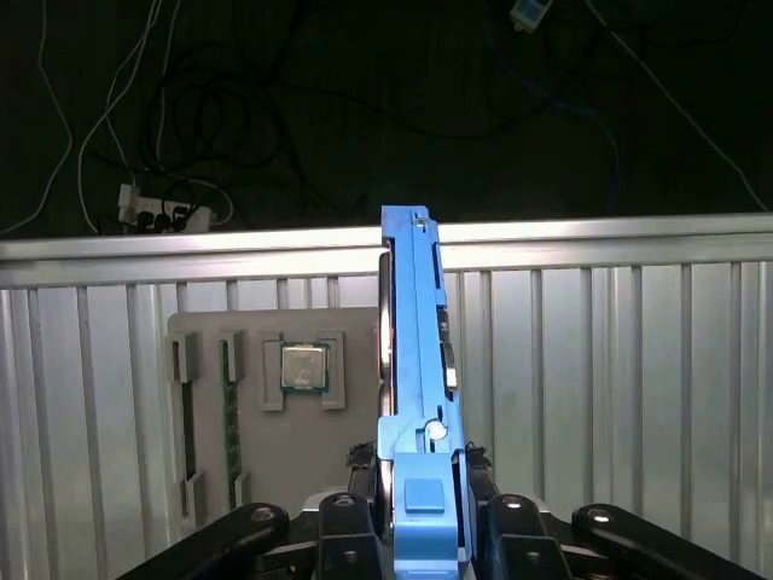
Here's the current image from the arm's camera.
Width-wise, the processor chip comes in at 3.5 centimeters.
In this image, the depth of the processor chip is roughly 35.8 centimeters.
